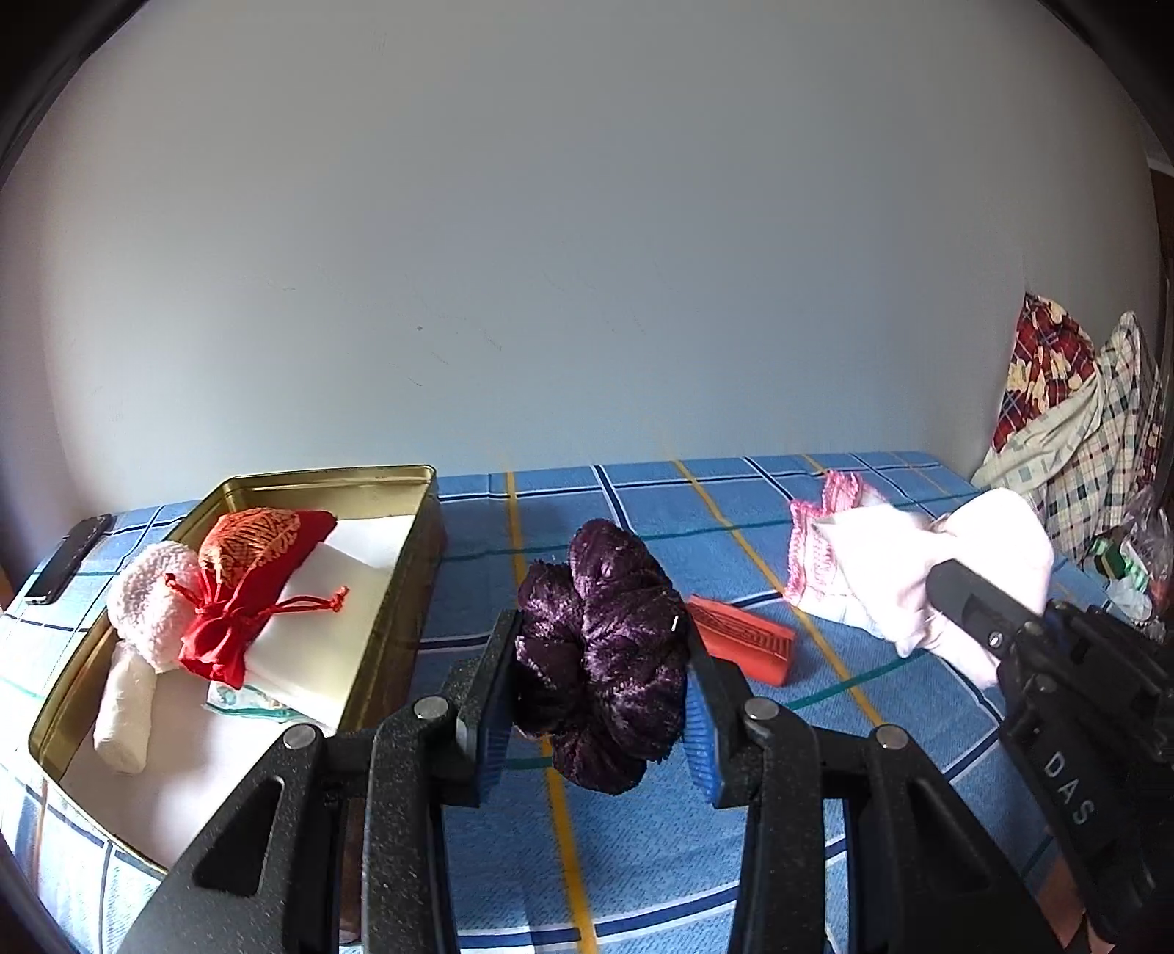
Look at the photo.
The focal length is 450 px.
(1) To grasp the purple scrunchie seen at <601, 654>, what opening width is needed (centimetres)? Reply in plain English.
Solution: To fit around the purple scrunchie seen at <601, 654>, the fingers should spread 3.9cm.
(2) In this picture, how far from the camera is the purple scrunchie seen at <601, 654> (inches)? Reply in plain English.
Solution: The purple scrunchie seen at <601, 654> appears at a camera distance of 3.8in.
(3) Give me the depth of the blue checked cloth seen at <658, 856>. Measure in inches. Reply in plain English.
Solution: Looking through the camera, the blue checked cloth seen at <658, 856> is about 5.1in away.
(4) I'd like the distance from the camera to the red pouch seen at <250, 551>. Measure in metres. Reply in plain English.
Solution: The red pouch seen at <250, 551> has a depth from the camera of 0.174m.
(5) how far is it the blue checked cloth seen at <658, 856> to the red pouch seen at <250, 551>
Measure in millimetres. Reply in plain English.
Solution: The blue checked cloth seen at <658, 856> and the red pouch seen at <250, 551> sit about 225mm from each other.
